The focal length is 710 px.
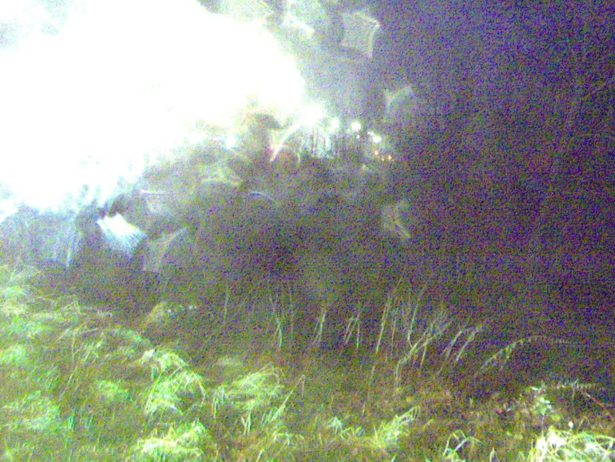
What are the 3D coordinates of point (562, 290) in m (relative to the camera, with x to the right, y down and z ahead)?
(9.21, 2.09, 25.20)

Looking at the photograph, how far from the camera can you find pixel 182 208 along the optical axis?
1207 inches

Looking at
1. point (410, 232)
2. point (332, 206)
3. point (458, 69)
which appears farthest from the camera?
point (458, 69)

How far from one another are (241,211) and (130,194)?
4.75 metres

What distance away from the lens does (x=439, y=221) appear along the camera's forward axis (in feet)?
95.2

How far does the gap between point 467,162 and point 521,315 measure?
5408mm

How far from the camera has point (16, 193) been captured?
20.8m

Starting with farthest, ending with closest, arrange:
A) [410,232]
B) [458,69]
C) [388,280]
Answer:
[458,69] → [388,280] → [410,232]

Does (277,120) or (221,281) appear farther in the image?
(277,120)

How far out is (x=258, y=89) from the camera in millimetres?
41275

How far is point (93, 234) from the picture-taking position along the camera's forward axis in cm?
2143

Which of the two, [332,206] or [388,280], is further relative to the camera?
[332,206]

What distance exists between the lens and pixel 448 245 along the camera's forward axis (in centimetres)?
2414

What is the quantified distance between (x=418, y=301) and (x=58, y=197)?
1231cm

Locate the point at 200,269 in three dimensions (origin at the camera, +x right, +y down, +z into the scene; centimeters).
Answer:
(-352, 119, 2423)

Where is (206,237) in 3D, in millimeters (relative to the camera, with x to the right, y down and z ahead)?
(-4311, 215, 31475)

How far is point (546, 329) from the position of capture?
2205 cm

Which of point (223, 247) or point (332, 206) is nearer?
point (223, 247)

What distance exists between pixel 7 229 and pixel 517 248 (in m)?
18.5

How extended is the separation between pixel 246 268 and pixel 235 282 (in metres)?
3.16

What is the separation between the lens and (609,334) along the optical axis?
866 inches

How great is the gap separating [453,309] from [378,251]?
26.1 feet

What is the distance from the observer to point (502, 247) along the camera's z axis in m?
25.0
